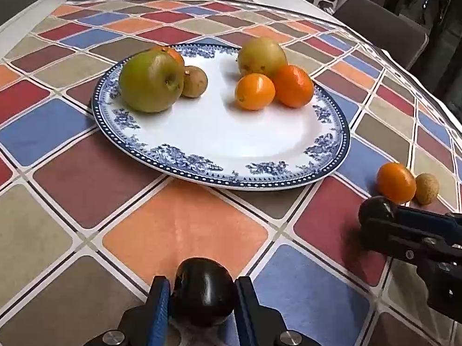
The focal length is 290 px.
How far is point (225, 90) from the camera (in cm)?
24.2
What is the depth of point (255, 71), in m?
0.24
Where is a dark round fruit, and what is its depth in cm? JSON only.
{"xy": [203, 298], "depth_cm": 10.9}
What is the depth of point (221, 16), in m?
0.42
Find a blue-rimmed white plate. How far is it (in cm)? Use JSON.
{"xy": [205, 140], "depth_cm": 19.6}
